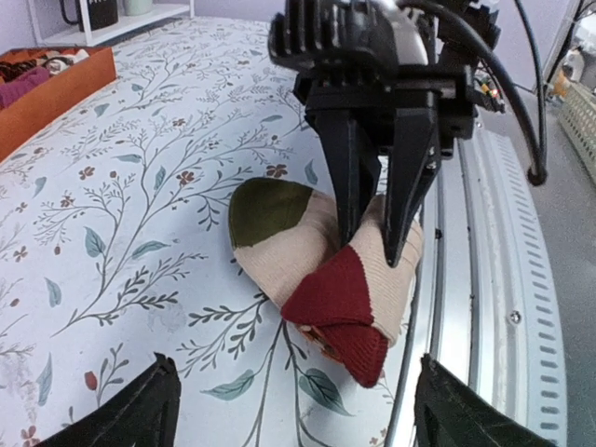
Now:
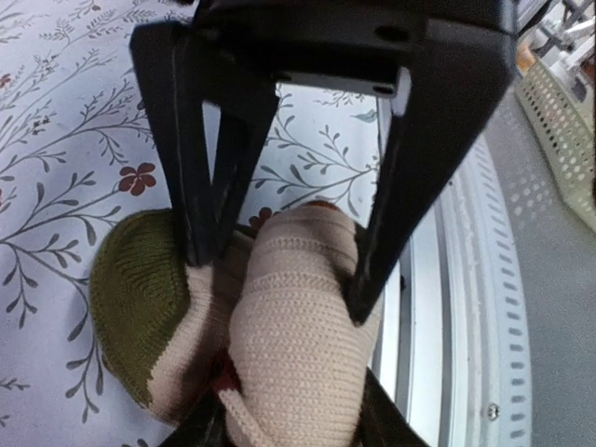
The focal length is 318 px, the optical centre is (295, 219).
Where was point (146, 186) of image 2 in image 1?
[282, 174]
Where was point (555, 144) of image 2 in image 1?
[591, 153]
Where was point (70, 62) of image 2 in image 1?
[223, 115]
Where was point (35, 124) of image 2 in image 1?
[210, 144]
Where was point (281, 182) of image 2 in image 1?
hidden
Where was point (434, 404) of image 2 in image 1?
[464, 302]
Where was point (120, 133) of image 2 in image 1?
[264, 150]
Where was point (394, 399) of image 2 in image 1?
[431, 290]
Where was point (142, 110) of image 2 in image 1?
[275, 140]
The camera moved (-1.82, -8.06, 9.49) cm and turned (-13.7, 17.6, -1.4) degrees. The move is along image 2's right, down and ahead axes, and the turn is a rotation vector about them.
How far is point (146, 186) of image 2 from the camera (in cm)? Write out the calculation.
In image 1: (282, 174)
Lens distortion: too large to triangulate
Depth ≈ 12.8 cm
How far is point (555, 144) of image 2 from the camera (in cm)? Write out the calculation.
In image 1: (591, 153)
Lens distortion: too large to triangulate
Depth ≈ 32.9 cm
